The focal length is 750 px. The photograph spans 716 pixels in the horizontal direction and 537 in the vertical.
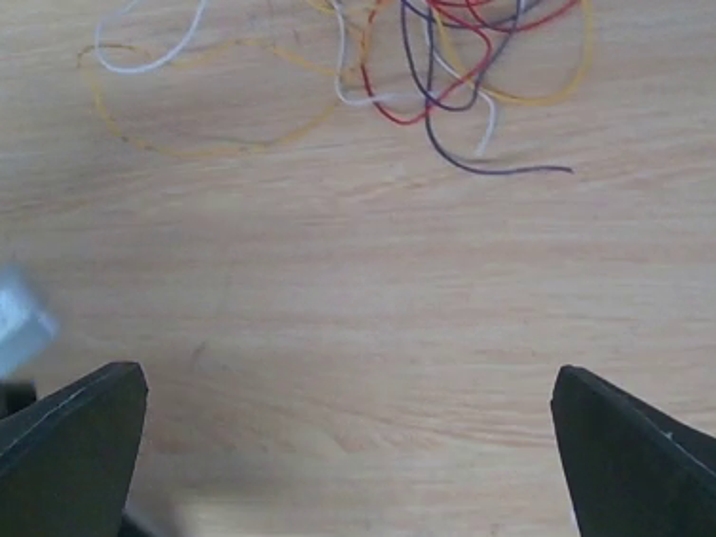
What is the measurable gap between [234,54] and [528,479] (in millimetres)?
264

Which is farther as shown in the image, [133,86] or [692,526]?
[133,86]

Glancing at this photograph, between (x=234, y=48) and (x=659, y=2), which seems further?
(x=234, y=48)

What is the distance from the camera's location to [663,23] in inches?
14.56

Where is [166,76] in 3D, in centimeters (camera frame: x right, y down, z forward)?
(-10.4, -10.4, 40.7)

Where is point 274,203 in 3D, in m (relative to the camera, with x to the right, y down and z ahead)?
(-0.043, -0.033, 0.383)

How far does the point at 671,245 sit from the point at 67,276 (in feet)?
1.00

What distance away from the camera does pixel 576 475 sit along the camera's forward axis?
13.2 centimetres

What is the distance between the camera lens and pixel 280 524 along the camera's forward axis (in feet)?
1.15

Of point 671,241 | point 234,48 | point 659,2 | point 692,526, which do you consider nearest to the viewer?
point 692,526

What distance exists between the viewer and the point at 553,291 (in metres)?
0.35

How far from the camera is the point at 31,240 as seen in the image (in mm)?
400

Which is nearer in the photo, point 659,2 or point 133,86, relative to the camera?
point 659,2

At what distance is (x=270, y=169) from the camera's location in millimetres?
387

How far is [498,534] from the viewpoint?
1.102ft

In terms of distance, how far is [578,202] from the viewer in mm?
360

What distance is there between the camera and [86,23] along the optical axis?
420 mm

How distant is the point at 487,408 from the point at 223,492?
133 millimetres

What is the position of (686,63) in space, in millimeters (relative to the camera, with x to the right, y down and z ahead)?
(161, -101, 364)

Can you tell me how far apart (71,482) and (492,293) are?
0.27m

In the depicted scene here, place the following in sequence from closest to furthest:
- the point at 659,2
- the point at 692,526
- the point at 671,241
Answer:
the point at 692,526 → the point at 671,241 → the point at 659,2

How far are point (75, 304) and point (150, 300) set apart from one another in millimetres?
42

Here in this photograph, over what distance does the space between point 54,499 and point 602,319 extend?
290 mm
